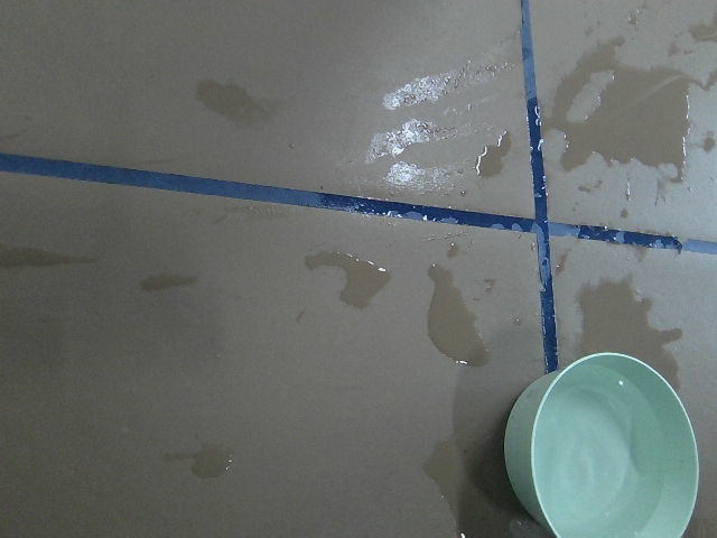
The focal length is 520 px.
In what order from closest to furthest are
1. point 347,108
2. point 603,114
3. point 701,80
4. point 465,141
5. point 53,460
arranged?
point 53,460 < point 347,108 < point 465,141 < point 603,114 < point 701,80

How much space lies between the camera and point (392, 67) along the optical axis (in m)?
0.35

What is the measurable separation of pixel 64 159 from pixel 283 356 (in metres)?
0.16

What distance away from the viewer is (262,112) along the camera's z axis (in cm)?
31.8

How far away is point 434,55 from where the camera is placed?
368 mm

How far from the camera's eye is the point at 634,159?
0.41 meters

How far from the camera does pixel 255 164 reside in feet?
1.02

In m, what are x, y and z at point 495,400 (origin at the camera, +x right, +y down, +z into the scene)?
(0.086, 0.081, 0.329)

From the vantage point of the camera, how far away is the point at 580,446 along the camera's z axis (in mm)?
329

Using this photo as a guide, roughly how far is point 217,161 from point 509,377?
224 mm

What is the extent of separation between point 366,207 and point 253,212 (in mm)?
70

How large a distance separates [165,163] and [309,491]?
19.9 cm

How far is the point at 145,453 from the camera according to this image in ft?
0.86

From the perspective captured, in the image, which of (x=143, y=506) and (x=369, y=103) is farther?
(x=369, y=103)

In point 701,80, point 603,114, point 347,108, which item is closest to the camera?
point 347,108

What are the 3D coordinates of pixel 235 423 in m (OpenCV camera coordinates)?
(-0.066, 0.081, 0.279)

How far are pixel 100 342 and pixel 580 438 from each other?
289 mm

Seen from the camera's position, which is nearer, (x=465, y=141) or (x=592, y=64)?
(x=465, y=141)

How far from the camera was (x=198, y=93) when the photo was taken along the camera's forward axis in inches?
12.13

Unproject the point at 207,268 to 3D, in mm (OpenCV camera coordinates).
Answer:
(-84, -2, 290)

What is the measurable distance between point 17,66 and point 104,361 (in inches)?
6.56

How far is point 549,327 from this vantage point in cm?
35.2
